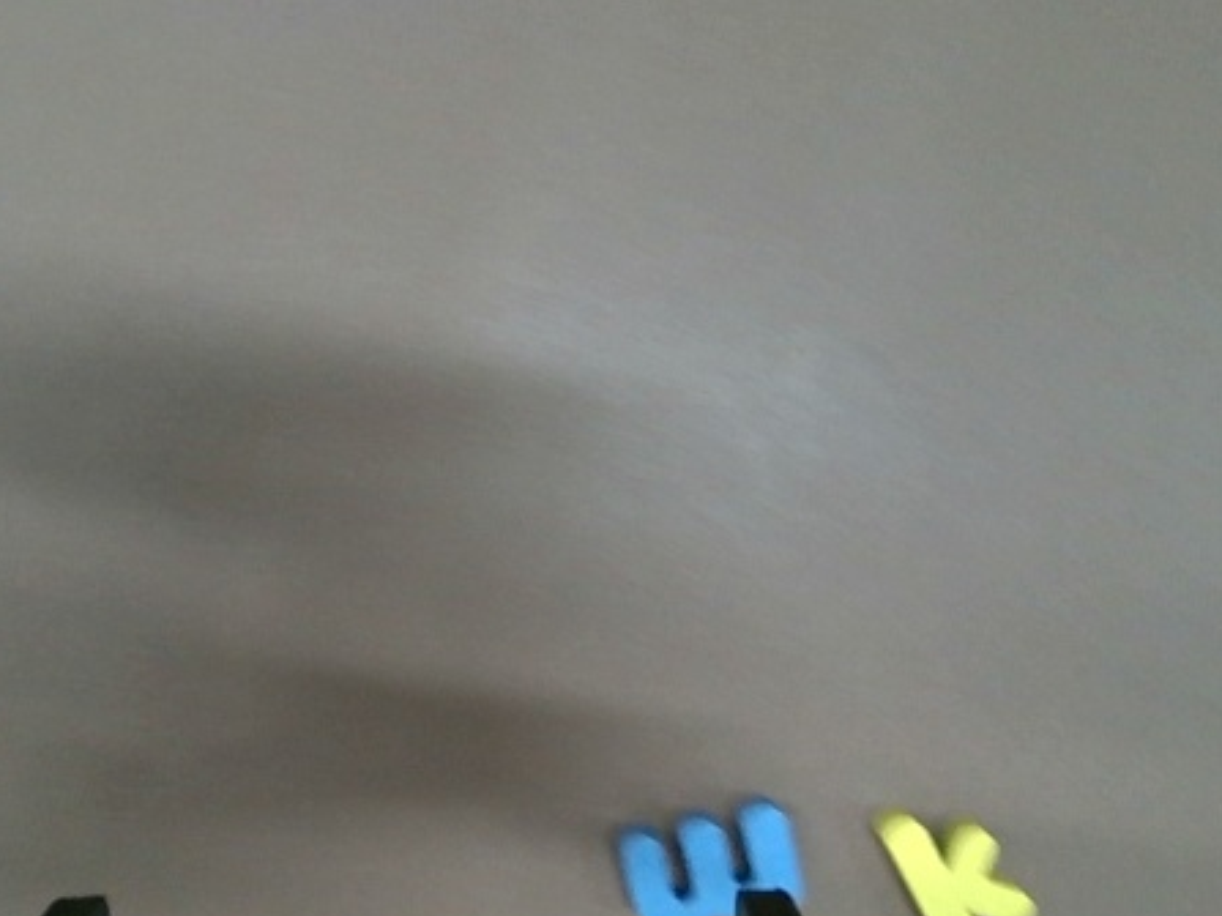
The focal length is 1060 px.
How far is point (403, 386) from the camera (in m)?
0.224
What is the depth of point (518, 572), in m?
0.229
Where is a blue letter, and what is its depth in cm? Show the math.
Position in the image: (668, 909)
Edges: (626, 889), (794, 849)
Span in pixels = √((794 - 626)² + (889 - 849)²) = 173 px
Real span ≈ 3.7 cm
Distance = focal length × real span / span in pixels = 1060 × 3.7 / 173 = 22.7 cm
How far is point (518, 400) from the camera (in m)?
0.225
